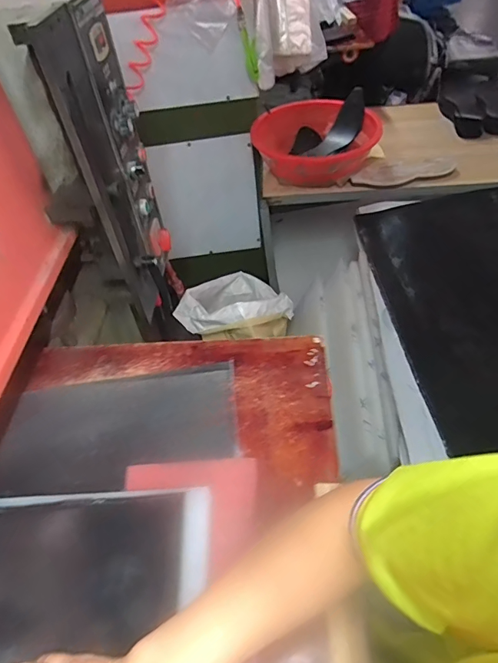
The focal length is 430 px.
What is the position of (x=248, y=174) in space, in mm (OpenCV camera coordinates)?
(-1, -588, 1624)

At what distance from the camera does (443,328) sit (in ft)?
3.04

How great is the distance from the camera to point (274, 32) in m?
1.29

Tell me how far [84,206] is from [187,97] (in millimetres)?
940

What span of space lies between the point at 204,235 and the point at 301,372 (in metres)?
1.29

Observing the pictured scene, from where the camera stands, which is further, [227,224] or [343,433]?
[227,224]

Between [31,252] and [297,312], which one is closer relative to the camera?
[31,252]

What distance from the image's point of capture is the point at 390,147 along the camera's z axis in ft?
4.98

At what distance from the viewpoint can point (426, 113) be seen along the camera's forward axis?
1.72 meters

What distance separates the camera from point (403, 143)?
4.918 ft

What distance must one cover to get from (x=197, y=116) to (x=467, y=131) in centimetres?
97.0

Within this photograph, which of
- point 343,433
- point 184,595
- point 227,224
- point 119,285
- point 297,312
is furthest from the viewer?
point 227,224

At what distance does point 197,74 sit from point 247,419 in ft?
4.01

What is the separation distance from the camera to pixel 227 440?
1.838ft

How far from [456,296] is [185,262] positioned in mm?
1179

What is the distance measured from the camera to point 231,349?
0.67m

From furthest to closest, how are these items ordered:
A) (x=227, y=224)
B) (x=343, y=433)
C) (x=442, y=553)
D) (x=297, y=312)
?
(x=227, y=224), (x=297, y=312), (x=343, y=433), (x=442, y=553)

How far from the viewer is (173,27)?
1.26 meters

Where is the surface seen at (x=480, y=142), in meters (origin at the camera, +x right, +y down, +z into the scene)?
(0.811, -0.663, 1.519)

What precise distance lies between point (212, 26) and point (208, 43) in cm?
5.8

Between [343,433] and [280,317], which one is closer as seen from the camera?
[343,433]

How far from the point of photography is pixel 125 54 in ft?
4.24

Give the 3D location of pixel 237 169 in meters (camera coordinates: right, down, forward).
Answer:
(-0.044, -0.603, 1.610)
